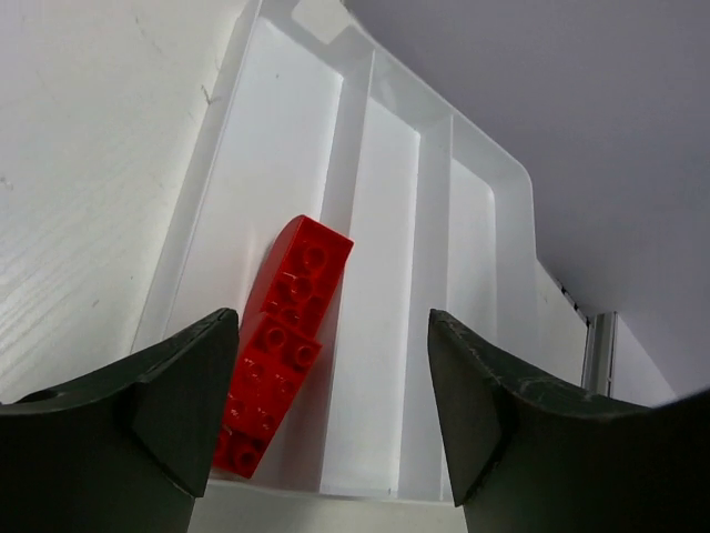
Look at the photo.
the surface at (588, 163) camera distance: 16 inches
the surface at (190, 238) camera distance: 8 inches
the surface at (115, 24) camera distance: 8 inches
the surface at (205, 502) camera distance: 7 inches
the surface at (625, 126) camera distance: 14 inches
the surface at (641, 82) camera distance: 13 inches
